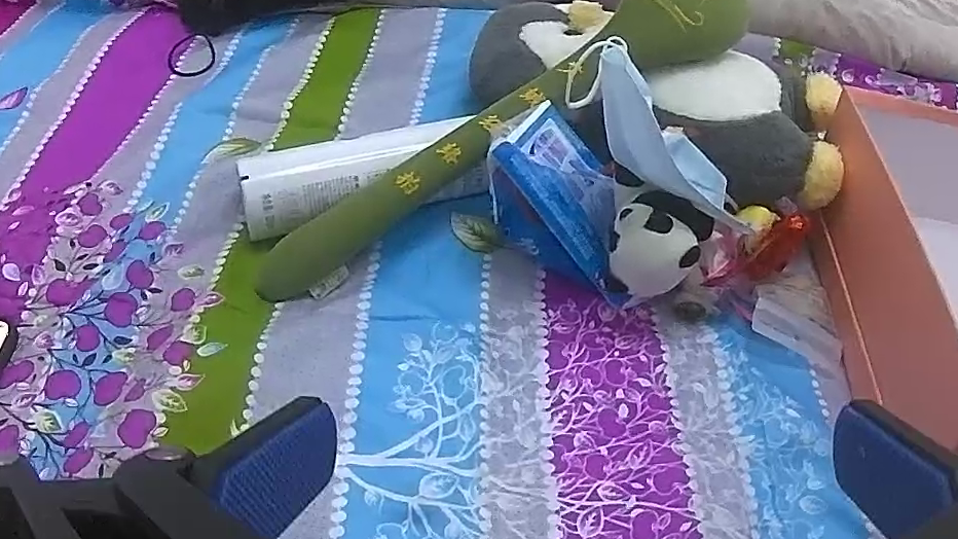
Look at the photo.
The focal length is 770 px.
To be horizontally centred in the wrist-camera photo, does the small panda plush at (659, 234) need to move right or left?
=> left
Would a finger opening of 5 in be wide enough for the small panda plush? (yes/no)
=> yes
To get the blue packet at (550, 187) to the long green plush mallet, which way does it have to go in the frame: down or up?
=> up
Take the small panda plush as the reference point: in the frame, is the long green plush mallet up or down from it?
=> up
